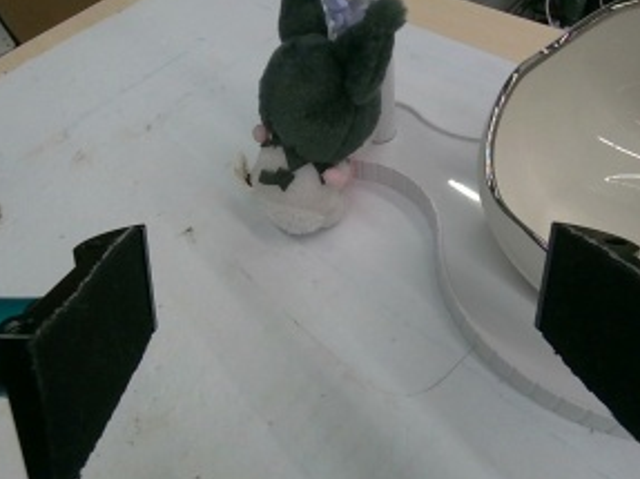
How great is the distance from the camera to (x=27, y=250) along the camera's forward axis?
301mm

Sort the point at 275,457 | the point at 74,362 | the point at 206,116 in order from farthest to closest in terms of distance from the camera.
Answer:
the point at 206,116
the point at 275,457
the point at 74,362

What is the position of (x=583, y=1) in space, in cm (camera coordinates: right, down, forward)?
(69.7, -63.4, 130.6)

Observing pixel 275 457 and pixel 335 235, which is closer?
pixel 275 457

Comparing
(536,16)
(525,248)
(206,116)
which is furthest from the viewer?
(536,16)

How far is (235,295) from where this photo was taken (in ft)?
0.850

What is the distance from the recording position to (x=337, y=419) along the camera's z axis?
0.214m

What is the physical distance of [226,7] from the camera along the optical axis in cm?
45.1

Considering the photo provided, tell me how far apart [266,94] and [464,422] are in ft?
0.563

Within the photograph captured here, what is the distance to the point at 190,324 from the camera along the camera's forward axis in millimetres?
252

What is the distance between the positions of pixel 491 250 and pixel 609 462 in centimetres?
9.8

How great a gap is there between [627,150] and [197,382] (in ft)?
0.753

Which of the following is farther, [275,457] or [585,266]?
[275,457]

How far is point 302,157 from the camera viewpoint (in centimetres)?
24.1

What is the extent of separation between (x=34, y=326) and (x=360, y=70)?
0.170m

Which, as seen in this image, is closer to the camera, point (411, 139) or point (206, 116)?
point (411, 139)

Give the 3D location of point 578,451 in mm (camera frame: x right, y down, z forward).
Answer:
(102, 84, 198)

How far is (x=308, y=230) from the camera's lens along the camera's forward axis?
0.265 metres

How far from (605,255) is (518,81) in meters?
0.138

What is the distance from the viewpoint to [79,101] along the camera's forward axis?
0.393m

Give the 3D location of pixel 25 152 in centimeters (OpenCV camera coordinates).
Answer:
(-22.9, -6.8, 36.2)

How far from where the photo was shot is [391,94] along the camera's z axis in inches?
10.97

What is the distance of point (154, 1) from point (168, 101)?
0.181 metres
